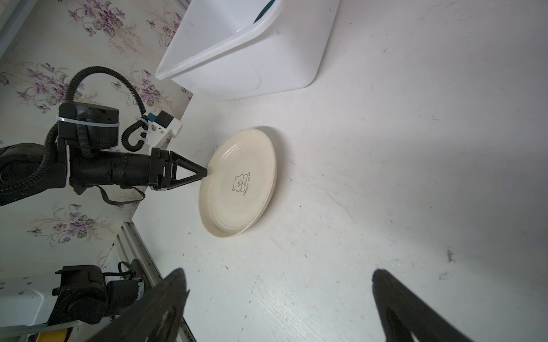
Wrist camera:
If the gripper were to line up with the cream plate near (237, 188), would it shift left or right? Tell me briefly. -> Measured against the claw, the cream plate near (237, 188) lies left.
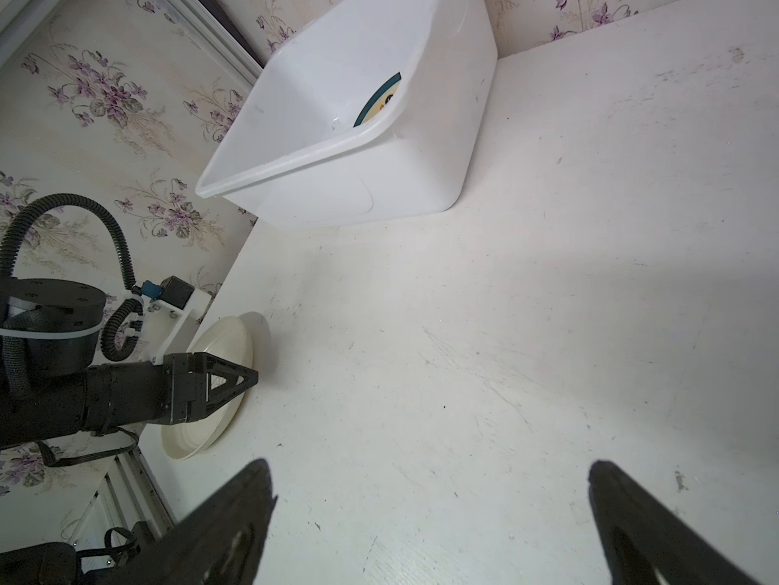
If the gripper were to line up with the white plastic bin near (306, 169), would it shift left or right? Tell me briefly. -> Measured against the claw, the white plastic bin near (306, 169) lies left.
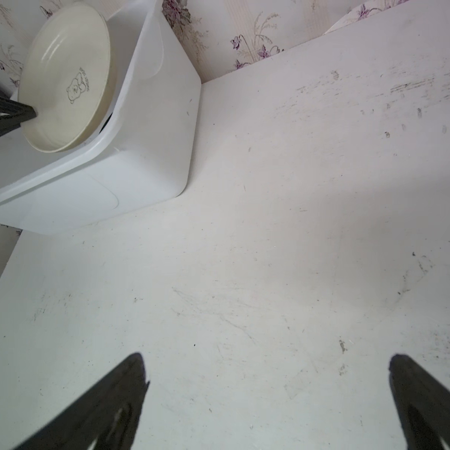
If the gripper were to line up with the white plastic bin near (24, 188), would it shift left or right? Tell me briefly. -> Measured against the claw, the white plastic bin near (24, 188) lies left.
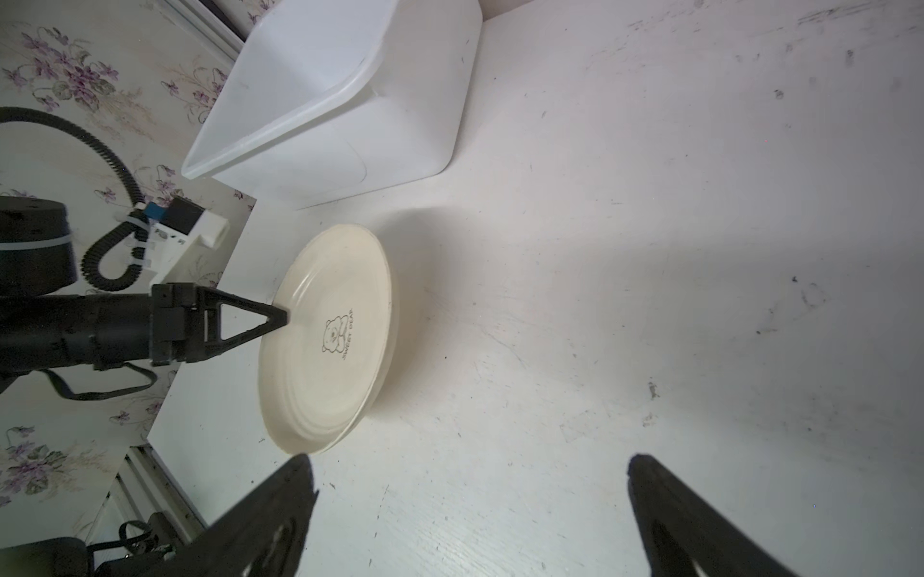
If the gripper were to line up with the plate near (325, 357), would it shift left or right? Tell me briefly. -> Measured against the claw, the plate near (325, 357) lies left.
